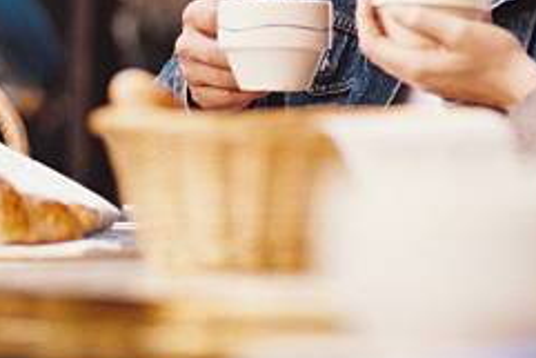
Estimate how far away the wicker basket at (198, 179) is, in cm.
195.3
